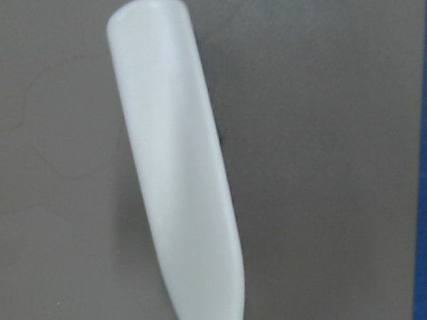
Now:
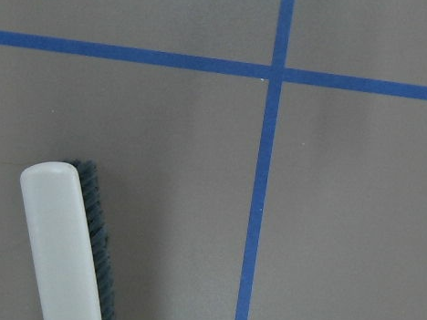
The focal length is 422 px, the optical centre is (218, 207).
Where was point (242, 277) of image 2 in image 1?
[421, 174]
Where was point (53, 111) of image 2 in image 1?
out of view
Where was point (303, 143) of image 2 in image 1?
out of view
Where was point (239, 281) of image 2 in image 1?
[418, 180]
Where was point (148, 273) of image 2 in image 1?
[282, 184]
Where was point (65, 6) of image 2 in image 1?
out of view
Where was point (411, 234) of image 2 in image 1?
out of view
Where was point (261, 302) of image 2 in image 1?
out of view
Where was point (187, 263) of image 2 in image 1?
[337, 162]
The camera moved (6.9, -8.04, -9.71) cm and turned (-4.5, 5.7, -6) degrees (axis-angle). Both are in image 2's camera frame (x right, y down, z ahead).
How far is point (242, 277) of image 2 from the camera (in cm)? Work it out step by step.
Same point in image 1: (421, 174)
Lens distortion: small
With the camera's turn undone = (421, 174) rotated by (4.5, -5.7, 6) degrees = (377, 161)
Disparity in x = 377 - 242 = 135 px
Pixels from centre = 377 - 218 = 159 px
Depth = (focal length * move right - pixels from centre * move ahead) / disparity = (422 * 6.9 - 159 * (-9.71)) / 135 = (2911.8 - (-1543.89)) / 135 = 4455.69 / 135 = 33.0 cm
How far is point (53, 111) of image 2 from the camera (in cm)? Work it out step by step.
Same point in image 1: out of view, so can't triangulate
Depth ≈ 31.9 cm
